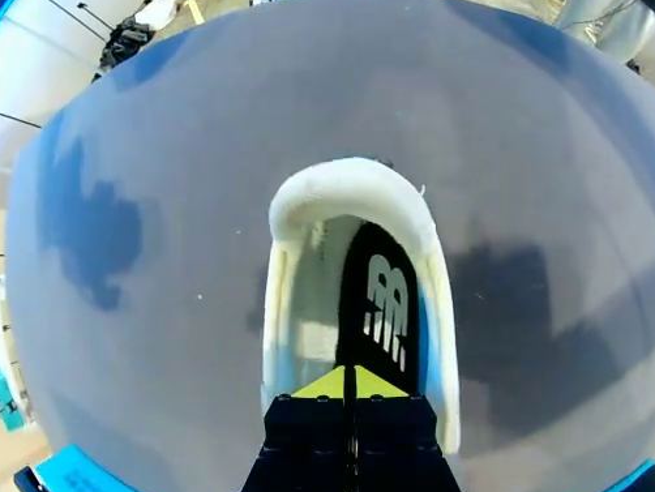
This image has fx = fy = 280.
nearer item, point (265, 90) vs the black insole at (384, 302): black insole at (384, 302)
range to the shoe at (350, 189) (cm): 6.7
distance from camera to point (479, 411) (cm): 16.4
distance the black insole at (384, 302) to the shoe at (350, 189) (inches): 3.2
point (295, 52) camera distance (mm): 198
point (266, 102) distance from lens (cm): 19.9
